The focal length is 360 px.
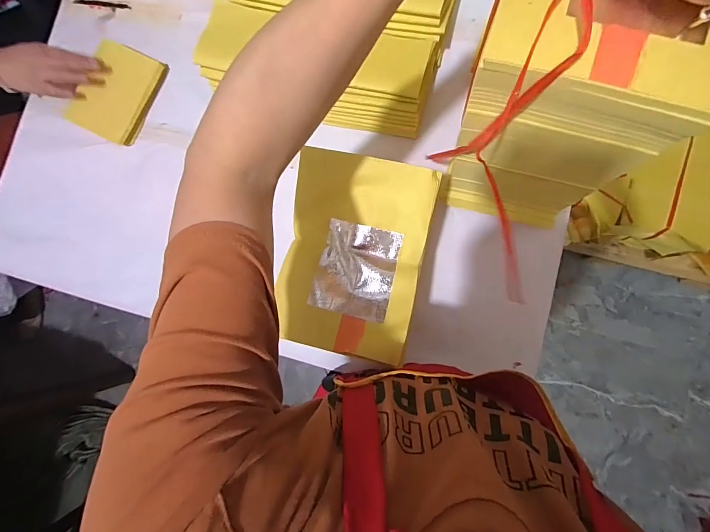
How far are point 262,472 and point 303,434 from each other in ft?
0.145

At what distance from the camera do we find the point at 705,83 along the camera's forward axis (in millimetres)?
229

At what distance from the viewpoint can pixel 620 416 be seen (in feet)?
4.409

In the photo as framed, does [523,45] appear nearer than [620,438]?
Yes

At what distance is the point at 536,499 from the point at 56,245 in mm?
993

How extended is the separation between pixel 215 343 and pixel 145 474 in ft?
0.199

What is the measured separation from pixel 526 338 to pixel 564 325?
1.027 meters

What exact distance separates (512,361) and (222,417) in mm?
472

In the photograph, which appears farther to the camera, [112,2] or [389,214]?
[112,2]

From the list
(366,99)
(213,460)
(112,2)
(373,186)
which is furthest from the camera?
(112,2)

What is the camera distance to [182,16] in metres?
0.661

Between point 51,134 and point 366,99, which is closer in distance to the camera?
point 366,99

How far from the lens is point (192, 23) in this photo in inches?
26.14

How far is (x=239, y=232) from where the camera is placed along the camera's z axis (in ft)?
0.668

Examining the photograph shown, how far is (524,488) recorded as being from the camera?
220mm

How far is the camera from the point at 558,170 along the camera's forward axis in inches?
13.96

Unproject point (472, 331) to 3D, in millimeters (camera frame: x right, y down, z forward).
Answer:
(181, 99, 549)

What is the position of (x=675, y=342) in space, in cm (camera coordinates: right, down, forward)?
(122.1, 28.8, 136.2)

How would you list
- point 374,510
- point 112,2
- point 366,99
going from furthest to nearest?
point 112,2
point 366,99
point 374,510

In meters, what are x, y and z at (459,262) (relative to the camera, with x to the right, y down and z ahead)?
(0.165, -0.007, 0.556)

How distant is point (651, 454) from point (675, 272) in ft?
2.198

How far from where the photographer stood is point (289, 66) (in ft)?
0.653

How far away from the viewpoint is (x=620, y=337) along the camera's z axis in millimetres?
1372
